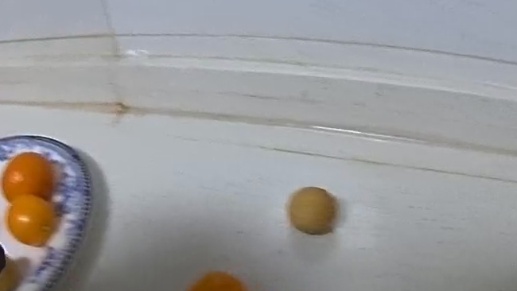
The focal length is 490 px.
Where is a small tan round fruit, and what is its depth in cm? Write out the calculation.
Pixel: (311, 207)
Edges: (288, 207), (336, 213)
Size in the image = sqrt((336 - 288)**2 + (213 - 207)**2) = 48 px
Physical size ~ 2.6 cm
Distance = focal length * physical size / size in the image = 490 * 2.6 / 48 = 26.5 cm
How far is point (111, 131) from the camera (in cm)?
36.4
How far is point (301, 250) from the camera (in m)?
0.271
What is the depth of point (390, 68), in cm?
31.5
